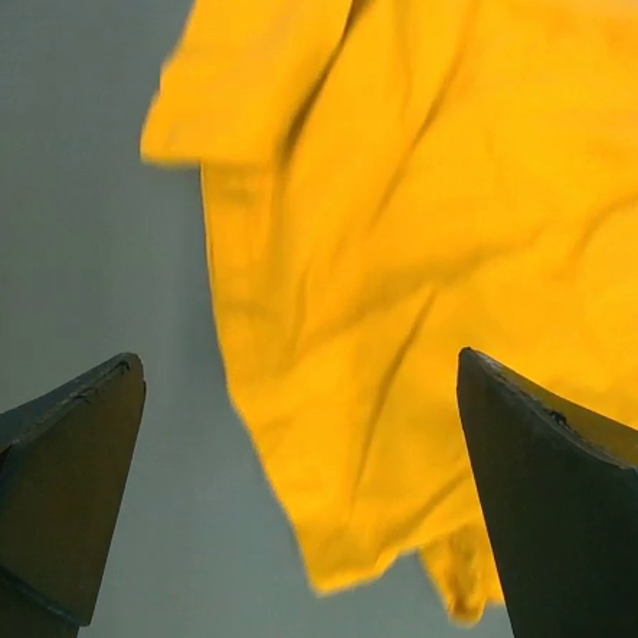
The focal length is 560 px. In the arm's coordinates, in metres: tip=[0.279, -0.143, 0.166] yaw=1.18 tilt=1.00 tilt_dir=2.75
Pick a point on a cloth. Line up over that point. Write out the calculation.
Cloth: pixel (477, 147)
Going straight down, the gripper lands at: (300, 364)
Offset right in the image ≈ 0.091 m
Offset up in the image ≈ 0.112 m
Image right, in the arm's axes = (cos(yaw), sin(yaw)) = (cos(1.18), sin(1.18)) = (0.381, 0.925)
Image up, in the arm's axes = (-sin(yaw), cos(yaw)) = (-0.925, 0.381)
Move = offset right × image right + offset up × image up = 0.091 × (0.381, 0.925) + 0.112 × (-0.925, 0.381) = (-0.069, 0.127) m
Goal = tip + move = (0.279, -0.143) + (-0.069, 0.127) = (0.210, -0.016) m
Distance to move = √((-0.069)² + 0.127²) = 0.145 m
Already lined up (within 0.02 m)? 0.145 ≥ 0.02, so no
